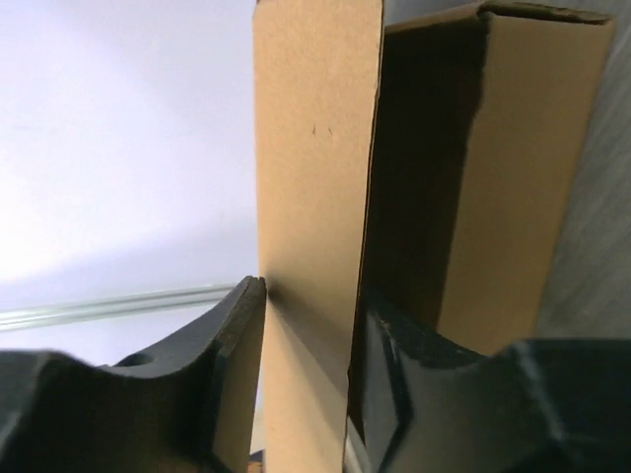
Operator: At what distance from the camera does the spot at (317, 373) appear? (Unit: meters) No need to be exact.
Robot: 0.14 m from the camera.
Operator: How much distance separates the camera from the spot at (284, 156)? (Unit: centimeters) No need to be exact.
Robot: Close to 12 cm.
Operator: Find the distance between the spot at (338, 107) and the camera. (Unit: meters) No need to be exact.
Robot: 0.10 m, roughly.
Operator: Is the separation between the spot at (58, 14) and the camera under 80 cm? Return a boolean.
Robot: True
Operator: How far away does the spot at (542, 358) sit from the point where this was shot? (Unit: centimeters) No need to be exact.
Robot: I'd say 3 cm.
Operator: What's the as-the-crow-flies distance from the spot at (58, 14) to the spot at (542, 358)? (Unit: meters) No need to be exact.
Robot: That's roughly 0.60 m.
